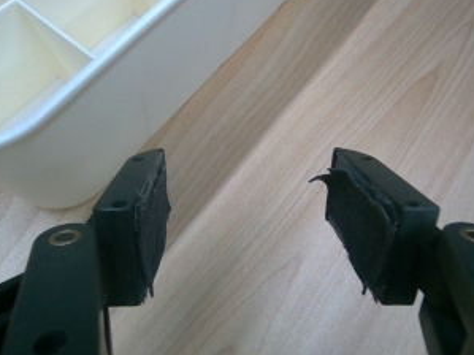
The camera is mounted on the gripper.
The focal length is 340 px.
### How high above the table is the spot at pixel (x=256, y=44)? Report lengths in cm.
0.0 cm.

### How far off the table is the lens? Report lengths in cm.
15.5 cm.

